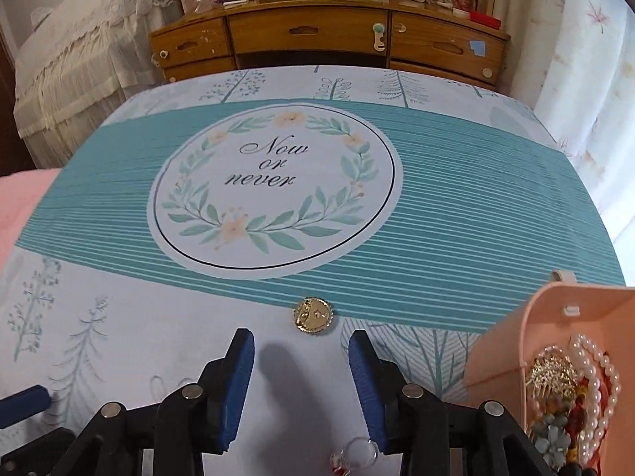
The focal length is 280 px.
**Question:** Let's figure out how wide the gold round brooch is. Measure in centimetres.
**Answer:** 1.9 cm

**Question:** Hey, which is nearer the camera, the wooden dresser or the red stone?
[A] the wooden dresser
[B] the red stone
**Answer:** [B]

